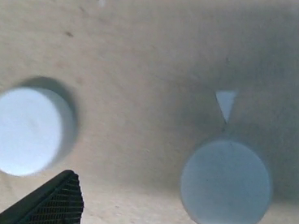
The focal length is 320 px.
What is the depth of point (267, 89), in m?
0.143
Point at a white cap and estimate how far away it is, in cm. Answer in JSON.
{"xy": [225, 185], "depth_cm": 12.9}
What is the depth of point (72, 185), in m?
0.090
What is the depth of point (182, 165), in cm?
14.3
